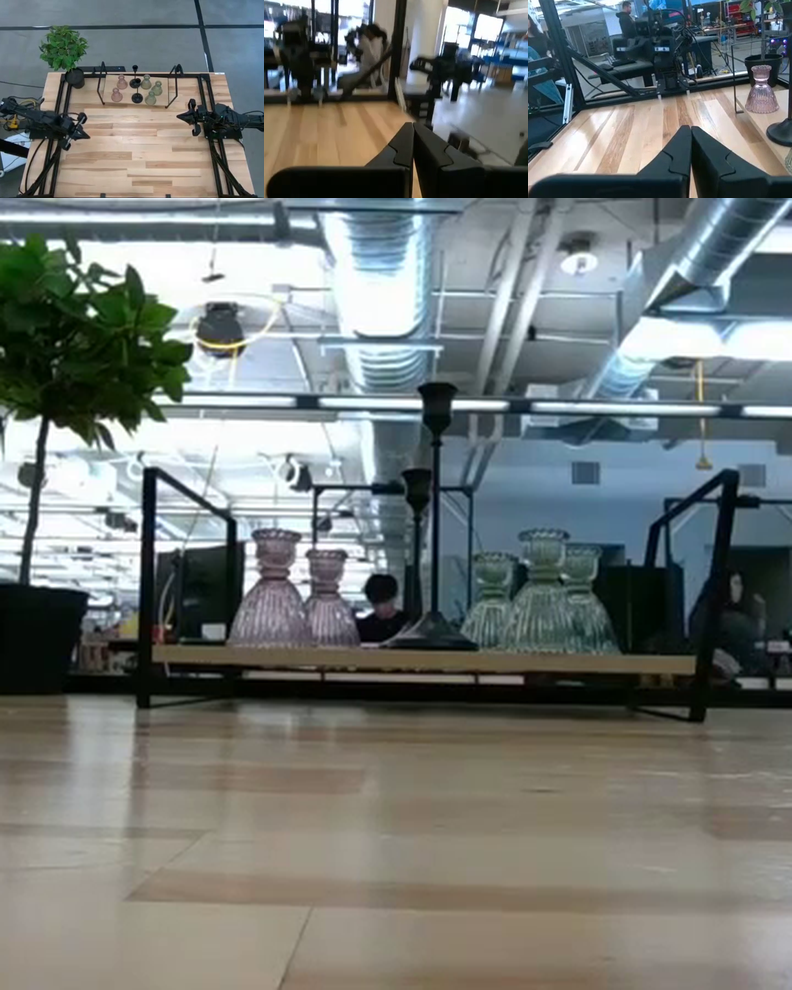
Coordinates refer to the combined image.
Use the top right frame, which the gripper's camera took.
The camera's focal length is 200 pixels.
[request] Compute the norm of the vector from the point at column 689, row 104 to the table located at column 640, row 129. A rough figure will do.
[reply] roughly 8 inches
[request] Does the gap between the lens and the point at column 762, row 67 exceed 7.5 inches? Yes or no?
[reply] yes
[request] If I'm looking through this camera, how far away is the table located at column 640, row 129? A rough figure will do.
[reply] roughly 22 inches
